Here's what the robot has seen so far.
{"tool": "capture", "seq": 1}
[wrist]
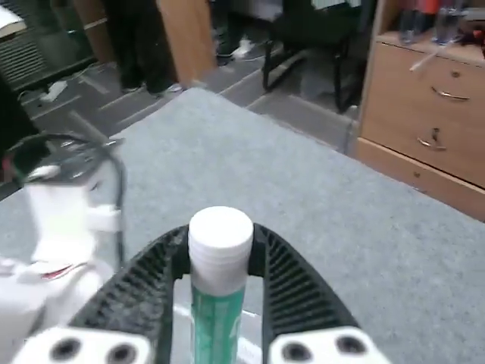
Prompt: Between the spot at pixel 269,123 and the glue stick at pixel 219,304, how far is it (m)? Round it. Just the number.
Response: 0.51

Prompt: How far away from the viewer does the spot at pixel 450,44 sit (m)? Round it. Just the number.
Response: 0.90

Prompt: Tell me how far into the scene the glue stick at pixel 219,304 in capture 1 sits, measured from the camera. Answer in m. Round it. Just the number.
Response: 0.13

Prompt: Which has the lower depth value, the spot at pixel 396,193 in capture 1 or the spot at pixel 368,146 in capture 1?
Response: spot at pixel 396,193 in capture 1

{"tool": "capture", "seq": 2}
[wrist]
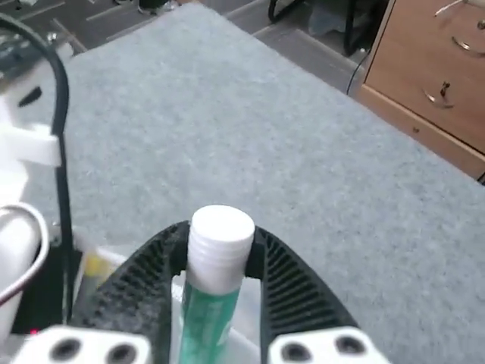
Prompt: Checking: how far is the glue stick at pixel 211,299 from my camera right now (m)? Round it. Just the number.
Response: 0.12

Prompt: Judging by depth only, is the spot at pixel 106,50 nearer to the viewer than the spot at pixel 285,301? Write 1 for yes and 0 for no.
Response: 0

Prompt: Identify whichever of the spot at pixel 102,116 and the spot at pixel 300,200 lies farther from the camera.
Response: spot at pixel 102,116

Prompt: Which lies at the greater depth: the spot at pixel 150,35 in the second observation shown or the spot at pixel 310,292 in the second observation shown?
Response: spot at pixel 150,35 in the second observation shown

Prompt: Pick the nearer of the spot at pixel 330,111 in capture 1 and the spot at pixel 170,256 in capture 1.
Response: spot at pixel 170,256 in capture 1

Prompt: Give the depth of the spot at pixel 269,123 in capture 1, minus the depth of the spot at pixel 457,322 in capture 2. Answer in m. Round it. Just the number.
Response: 0.29

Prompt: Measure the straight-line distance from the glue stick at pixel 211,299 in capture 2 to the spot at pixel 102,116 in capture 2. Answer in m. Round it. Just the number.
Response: 0.40

